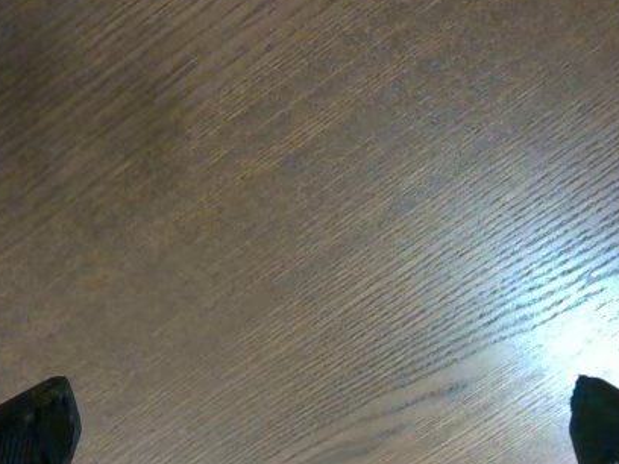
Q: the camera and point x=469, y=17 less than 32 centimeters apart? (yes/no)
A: yes
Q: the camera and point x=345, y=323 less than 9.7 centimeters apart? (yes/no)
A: no
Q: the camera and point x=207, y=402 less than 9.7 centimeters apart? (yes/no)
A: no
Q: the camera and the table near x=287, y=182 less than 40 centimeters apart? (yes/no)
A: yes
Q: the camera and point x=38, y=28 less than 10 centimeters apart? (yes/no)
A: no
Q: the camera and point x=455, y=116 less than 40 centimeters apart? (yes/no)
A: yes
